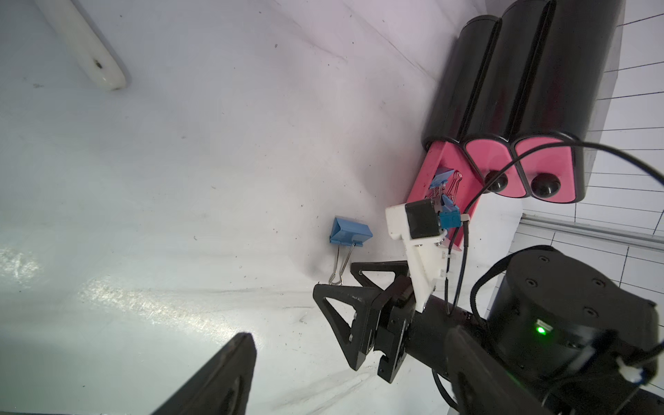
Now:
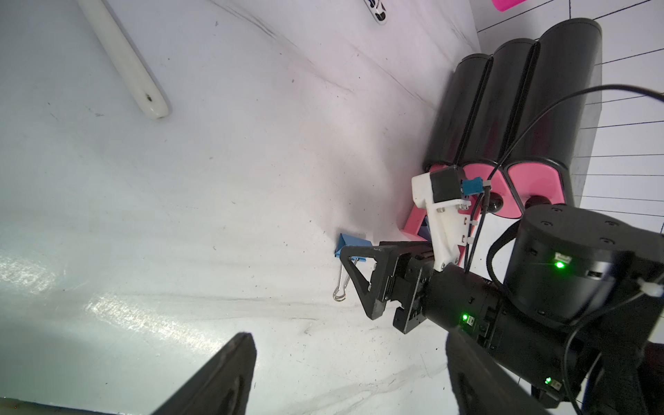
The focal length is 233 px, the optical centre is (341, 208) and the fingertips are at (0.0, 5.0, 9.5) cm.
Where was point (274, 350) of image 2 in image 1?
[268, 341]
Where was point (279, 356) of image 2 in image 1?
[274, 345]
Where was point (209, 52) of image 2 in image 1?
[171, 8]
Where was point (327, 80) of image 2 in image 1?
[316, 45]
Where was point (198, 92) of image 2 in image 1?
[161, 58]
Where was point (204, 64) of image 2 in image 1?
[166, 23]
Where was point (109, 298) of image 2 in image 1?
[78, 297]
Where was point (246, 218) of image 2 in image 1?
[229, 205]
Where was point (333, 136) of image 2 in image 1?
[325, 110]
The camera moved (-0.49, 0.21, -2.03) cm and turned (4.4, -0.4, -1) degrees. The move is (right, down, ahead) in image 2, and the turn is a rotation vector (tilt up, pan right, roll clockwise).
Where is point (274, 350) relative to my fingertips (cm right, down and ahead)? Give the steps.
Same point in image 1: (268, 341)
Lens distortion: small
With the camera's turn undone = (268, 341) rotated by (-4.4, 0.4, 1) degrees = (264, 364)
Shift in y = 364 − 350 = 14 px
Pixels from centre = 364 − 208 = 156 px
Depth = (focal length × move down − pixels from centre × move ahead) / shift = (233 × 0.21 − 156 × (-2.03)) / 14 = (48.93 − (-316.68)) / 14 = 365.61 / 14 = 26.1 cm
Right of the camera ≈ -7.5 cm
Down from the camera ≈ 15.0 cm
From the fingertips = (right, down, depth) − fingertips = (-7.5, 15.0, 26.1) − (0.0, 5.0, 9.5) = (-7.5, 10.0, 16.6) cm
Between the fingers? no
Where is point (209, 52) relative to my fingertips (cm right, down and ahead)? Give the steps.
Same point in image 1: (171, 8)
Lens distortion: small
With the camera's turn undone = (171, 8) rotated by (-4.4, 0.4, 1) degrees = (187, 35)
Shift in x = 187 − 209 = -22 px
Pixels from centre = 187 − 341 = -154 px
Depth = (focal length × move right − pixels from centre × move ahead) / shift = (233 × (-0.49) − (-154) × (-2.03)) / (-22) = (-114.17 − 312.62) / (-22) = -426.79 / (-22) = 19.4 cm
Right of the camera ≈ -11.0 cm
Down from the camera ≈ -12.2 cm
From the fingertips = (right, down, depth) − fingertips = (-11.0, -12.2, 19.4) − (0.0, 5.0, 9.5) = (-11.0, -17.2, 9.9) cm
Between the fingers? no
